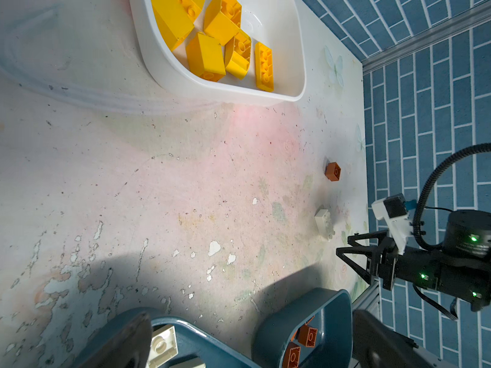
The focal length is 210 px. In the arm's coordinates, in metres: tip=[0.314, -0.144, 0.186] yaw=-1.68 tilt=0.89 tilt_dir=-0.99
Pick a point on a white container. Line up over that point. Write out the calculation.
White container: at (270, 23)
Going straight down, the gripper lands at: (134, 260)
Gap right in the image ≈ 0.188 m
Gap up in the image ≈ 0.341 m
Image right, in the arm's axes = (cos(yaw), sin(yaw)) = (cos(-1.68), sin(-1.68)) = (-0.109, -0.994)
Image up, in the arm's axes = (-sin(yaw), cos(yaw)) = (0.994, -0.109)
Move = gap right × image right + gap up × image up = 0.188 × (-0.109, -0.994) + 0.341 × (0.994, -0.109) = (0.318, -0.224) m
Target = tip + move = (0.314, -0.144) + (0.318, -0.224) = (0.632, -0.368) m
Length of the move = √(0.318² + (-0.224)²) = 0.389 m
Lined up before the move (within 0.02 m)? 0.389 ≥ 0.02, so no
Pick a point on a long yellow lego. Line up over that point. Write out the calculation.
Long yellow lego: at (264, 63)
Going straight down, the gripper lands at: (134, 260)
Gap right in the image ≈ 0.181 m
Gap up in the image ≈ 0.278 m
Image right, in the arm's axes = (cos(yaw), sin(yaw)) = (cos(-1.68), sin(-1.68)) = (-0.109, -0.994)
Image up, in the arm's axes = (-sin(yaw), cos(yaw)) = (0.994, -0.109)
Move = gap right × image right + gap up × image up = 0.181 × (-0.109, -0.994) + 0.278 × (0.994, -0.109) = (0.257, -0.210) m
Target = tip + move = (0.314, -0.144) + (0.257, -0.210) = (0.571, -0.354) m
Length of the move = √(0.257² + (-0.210)²) = 0.332 m
Lined up before the move (within 0.02 m)? 0.332 ≥ 0.02, so no
